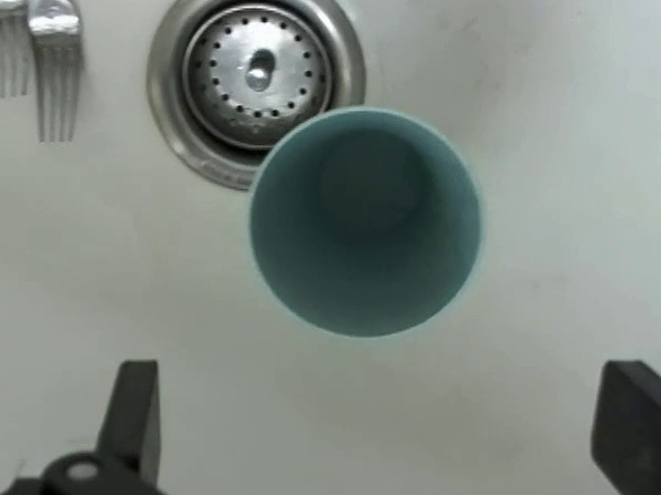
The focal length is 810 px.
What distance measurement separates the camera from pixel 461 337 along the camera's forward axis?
18.51 inches

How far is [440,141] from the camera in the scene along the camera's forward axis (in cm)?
31.7

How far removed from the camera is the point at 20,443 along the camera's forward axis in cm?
44.8

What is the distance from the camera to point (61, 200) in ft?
1.489

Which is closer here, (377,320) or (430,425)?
(377,320)

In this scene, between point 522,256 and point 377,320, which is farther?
point 522,256

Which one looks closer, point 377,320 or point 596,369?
point 377,320

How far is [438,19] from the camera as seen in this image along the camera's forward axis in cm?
42.8

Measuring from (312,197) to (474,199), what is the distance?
12.4cm

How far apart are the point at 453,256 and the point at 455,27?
0.429ft

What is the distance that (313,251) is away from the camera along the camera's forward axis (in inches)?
15.44

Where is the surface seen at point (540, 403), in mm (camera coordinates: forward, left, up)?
(475, -118, -89)

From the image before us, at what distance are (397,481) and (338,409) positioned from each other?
0.184ft

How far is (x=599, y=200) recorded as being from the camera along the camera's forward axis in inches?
17.61

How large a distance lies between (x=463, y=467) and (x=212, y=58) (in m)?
0.276

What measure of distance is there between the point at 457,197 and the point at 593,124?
11.0 cm

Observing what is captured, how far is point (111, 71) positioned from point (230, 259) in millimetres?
123

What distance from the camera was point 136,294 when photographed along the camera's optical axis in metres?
0.467

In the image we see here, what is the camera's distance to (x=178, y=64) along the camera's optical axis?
0.441 m

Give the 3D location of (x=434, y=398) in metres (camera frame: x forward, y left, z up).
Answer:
(0.479, -0.059, -0.088)

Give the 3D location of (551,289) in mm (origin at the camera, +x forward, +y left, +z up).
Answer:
(461, -119, -24)
